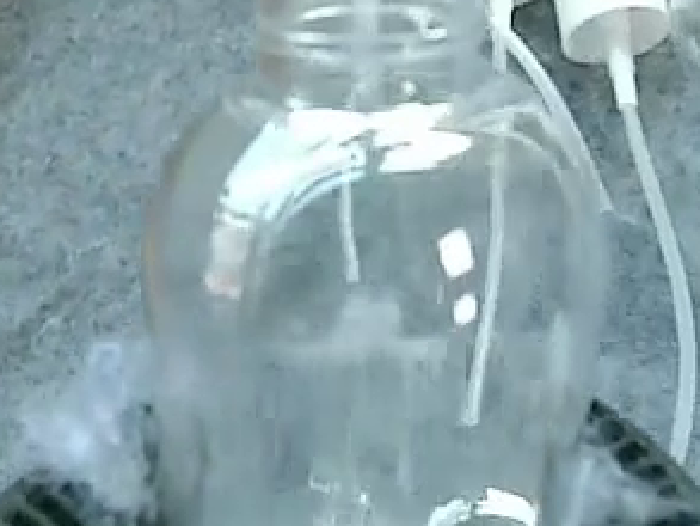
### Looking at this photo, what's the depth of the surface at (29, 197)? Answer in a sentence.
It's 9.8 inches away.

### I'd like the distance from the camera to the surface at (216, 3). Tell me briefly.
Approximately 10.4 inches.

### How much distance lies between the surface at (600, 338) and the surface at (29, 197), point to point? Tell me briefly.
Roughly 5.2 inches in a straight line.

### The surface at (562, 80) is it farther from camera than the surface at (416, 410)?
Yes.

